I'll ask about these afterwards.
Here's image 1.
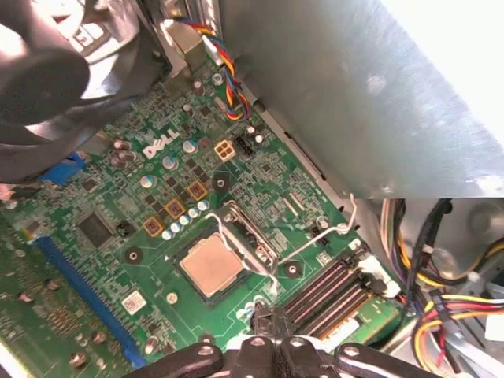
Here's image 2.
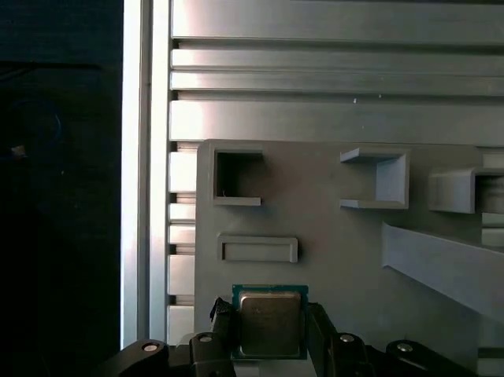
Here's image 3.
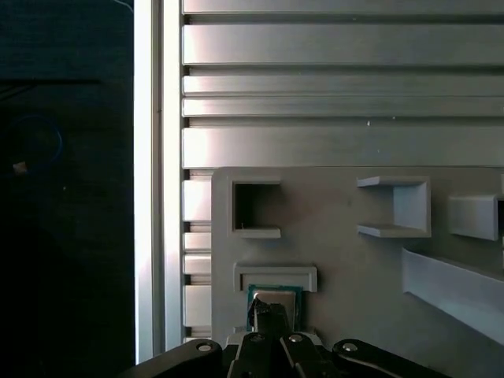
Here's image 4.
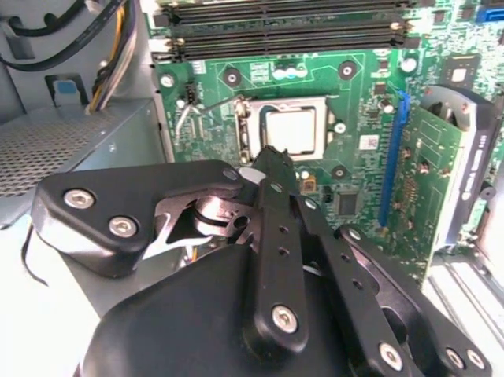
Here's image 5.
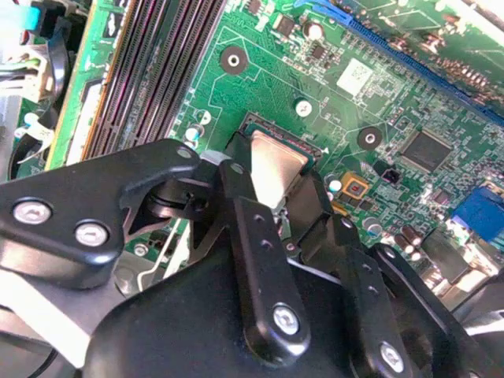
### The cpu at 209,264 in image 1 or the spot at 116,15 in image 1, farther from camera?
cpu at 209,264 in image 1

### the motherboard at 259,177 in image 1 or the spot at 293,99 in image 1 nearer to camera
spot at 293,99 in image 1

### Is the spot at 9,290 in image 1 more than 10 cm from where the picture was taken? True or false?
True.

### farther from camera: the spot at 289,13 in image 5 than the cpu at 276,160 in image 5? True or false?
False.

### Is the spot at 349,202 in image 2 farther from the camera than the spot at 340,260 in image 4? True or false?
True.

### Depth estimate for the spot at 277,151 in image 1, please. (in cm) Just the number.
21.5

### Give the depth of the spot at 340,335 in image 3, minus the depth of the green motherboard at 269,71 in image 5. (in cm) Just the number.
8.9

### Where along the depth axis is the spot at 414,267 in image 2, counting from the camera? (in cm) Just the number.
19.6

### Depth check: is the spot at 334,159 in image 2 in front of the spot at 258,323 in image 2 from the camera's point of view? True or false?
False.

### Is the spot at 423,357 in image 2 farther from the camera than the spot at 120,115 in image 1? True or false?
False.

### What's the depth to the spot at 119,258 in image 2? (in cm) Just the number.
107.1

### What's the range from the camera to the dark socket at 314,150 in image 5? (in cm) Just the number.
15.6

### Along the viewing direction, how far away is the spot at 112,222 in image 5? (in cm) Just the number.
7.0

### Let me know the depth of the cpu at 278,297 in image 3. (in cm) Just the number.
21.4

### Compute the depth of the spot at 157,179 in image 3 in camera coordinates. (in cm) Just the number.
23.9

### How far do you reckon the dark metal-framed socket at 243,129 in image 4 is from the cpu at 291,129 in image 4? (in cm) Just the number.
3.4

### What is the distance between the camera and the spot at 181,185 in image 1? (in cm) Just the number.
21.1

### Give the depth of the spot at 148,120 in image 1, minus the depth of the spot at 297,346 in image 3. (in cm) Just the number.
10.5

